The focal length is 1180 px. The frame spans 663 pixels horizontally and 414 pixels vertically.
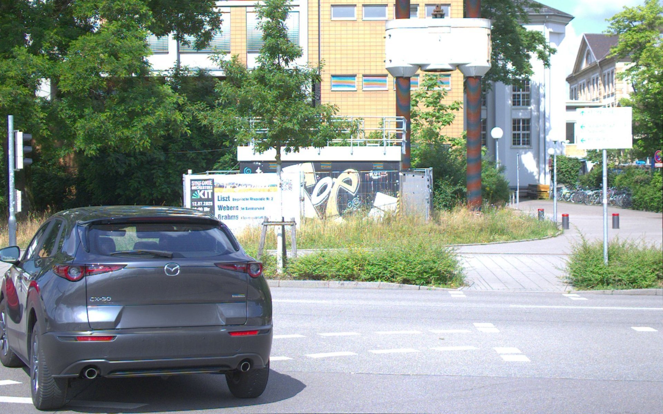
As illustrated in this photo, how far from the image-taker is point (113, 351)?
26.6 feet

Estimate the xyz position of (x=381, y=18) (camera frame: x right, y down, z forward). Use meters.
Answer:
(2.67, -9.47, 61.27)

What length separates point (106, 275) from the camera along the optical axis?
819 centimetres

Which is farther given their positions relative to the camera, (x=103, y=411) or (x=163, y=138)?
(x=163, y=138)

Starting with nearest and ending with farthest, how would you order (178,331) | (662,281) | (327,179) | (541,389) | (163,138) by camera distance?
(178,331) → (541,389) → (662,281) → (327,179) → (163,138)

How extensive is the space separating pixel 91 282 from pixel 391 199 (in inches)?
1025

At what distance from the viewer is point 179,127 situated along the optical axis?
36978 millimetres

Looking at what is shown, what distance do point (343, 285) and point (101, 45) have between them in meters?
15.3

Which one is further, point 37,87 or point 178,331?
point 37,87

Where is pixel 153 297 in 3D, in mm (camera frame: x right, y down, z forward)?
(-1219, 654, 8184)

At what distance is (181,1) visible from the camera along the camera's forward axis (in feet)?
134

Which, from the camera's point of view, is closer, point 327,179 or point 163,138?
point 327,179

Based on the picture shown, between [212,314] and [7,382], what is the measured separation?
283 cm

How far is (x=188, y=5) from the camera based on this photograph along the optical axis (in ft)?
135

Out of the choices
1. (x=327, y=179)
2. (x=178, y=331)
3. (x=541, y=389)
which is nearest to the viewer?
(x=178, y=331)

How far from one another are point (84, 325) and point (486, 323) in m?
8.59

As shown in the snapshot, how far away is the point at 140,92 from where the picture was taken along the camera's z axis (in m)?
36.2

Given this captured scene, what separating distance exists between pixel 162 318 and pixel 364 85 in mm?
53681

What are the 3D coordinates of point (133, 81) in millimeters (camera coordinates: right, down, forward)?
(-5989, -3679, 36115)

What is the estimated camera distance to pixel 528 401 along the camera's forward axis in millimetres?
9211

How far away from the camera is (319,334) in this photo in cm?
1434

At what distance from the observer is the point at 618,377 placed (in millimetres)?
10653

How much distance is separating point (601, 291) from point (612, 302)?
2.01 metres
